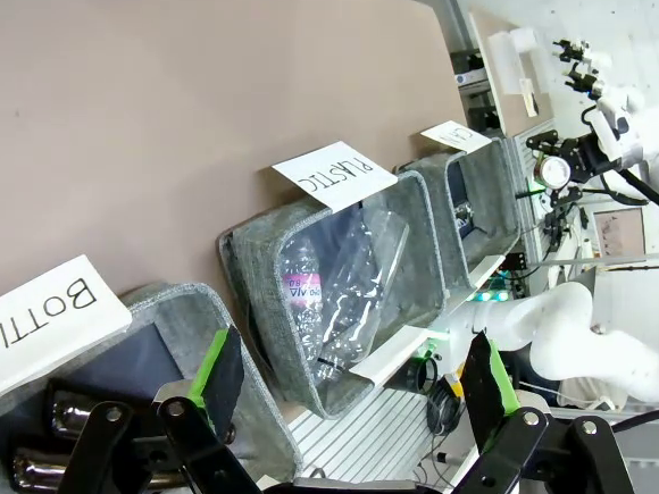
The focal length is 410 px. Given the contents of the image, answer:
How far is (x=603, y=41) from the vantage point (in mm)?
2258

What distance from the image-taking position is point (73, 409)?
28.8cm

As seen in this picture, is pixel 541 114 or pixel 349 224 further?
pixel 541 114

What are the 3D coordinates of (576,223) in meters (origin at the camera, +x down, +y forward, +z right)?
(-0.148, 2.293, 1.568)

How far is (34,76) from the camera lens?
29.2 cm

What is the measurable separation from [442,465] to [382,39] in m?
1.082

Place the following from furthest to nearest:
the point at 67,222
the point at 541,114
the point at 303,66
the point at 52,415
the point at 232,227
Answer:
the point at 541,114, the point at 303,66, the point at 232,227, the point at 67,222, the point at 52,415

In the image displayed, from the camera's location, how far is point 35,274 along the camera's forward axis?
29.9cm

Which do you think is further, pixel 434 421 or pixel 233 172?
pixel 434 421

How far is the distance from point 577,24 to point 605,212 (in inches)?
57.04

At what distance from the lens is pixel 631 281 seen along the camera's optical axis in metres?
2.601

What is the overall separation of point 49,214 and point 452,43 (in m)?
3.269

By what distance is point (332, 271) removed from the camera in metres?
0.551

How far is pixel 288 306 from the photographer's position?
0.383m

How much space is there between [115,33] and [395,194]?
16.57 inches

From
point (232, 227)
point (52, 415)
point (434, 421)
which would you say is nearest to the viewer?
point (52, 415)

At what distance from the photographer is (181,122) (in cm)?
40.9

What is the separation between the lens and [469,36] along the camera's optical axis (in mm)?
3047

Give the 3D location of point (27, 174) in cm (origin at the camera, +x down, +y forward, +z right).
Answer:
(-6.4, 29.4, -26.8)

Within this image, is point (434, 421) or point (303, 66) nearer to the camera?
point (303, 66)

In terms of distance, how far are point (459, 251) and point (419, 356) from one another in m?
0.337

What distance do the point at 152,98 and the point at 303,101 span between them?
220 millimetres

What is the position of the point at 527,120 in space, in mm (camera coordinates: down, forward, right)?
(-635, 1856, 1004)
